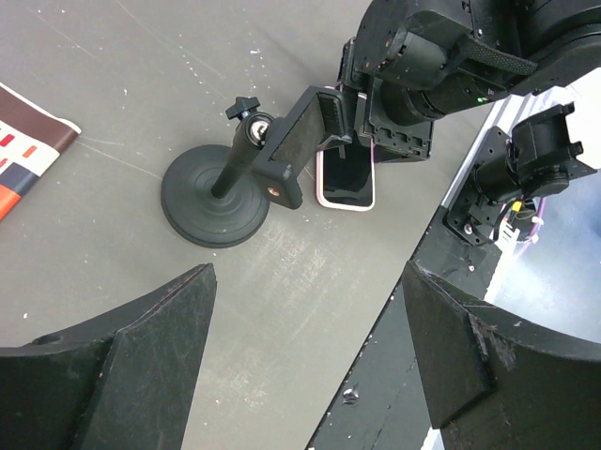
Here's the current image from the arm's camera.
Q: Could you estimate how far the spot at [475, 254] is from the camera?
A: 49.0 centimetres
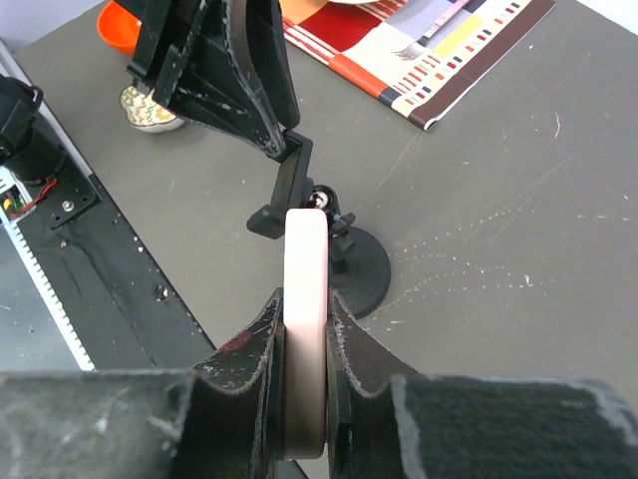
Q: Could you estimate how far the spot at [428, 214] is from the camera?
A: 46.8 centimetres
